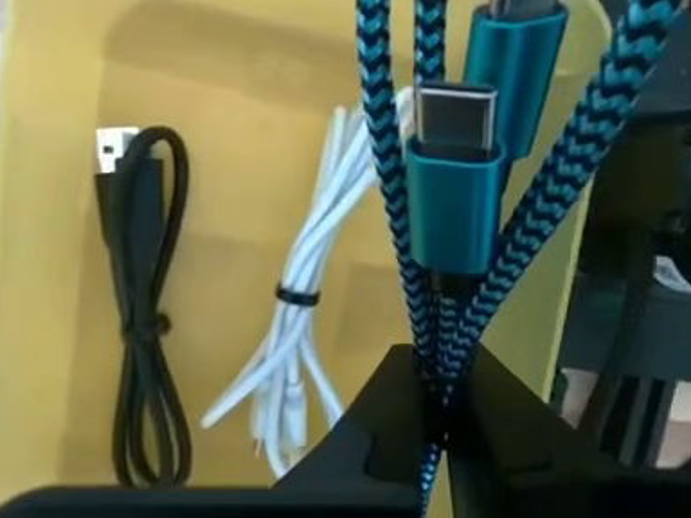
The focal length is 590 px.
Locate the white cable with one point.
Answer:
(303, 322)

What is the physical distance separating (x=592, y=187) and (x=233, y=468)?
14.3 cm

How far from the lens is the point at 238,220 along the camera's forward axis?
18.3 centimetres

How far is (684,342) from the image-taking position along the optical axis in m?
0.21

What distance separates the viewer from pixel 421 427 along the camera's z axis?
7.5cm

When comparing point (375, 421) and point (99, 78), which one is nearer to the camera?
point (375, 421)

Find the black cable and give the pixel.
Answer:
(148, 304)

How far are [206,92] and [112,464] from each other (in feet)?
0.39

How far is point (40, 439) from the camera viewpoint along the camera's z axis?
0.18m

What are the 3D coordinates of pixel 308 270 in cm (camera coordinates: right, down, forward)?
(-1.0, 0.3, 16.9)

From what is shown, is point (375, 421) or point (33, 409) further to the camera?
point (33, 409)

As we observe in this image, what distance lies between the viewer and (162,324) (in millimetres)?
176

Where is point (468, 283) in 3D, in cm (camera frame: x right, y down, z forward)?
(1.7, 0.3, 7.9)

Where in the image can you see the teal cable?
(454, 142)

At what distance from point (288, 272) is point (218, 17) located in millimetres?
78

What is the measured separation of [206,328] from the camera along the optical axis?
185mm

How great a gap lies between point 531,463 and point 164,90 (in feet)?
0.49

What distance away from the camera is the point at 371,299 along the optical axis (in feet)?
0.65

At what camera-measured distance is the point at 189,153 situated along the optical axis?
0.18m

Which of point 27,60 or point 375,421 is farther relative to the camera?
point 27,60
